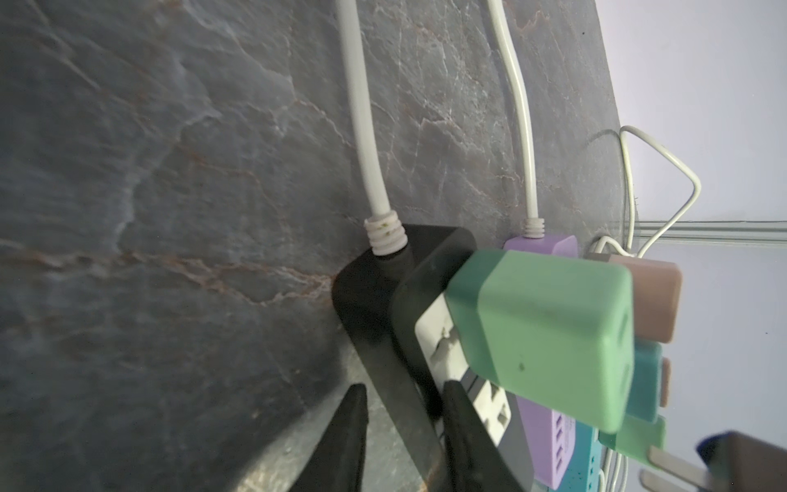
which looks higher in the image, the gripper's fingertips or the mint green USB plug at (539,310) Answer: the mint green USB plug at (539,310)
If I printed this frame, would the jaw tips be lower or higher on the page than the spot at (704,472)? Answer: higher
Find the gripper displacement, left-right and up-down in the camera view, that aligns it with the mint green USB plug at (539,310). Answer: right by 0.037 m; up by 0.041 m
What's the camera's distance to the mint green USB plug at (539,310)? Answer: roughly 0.071 m
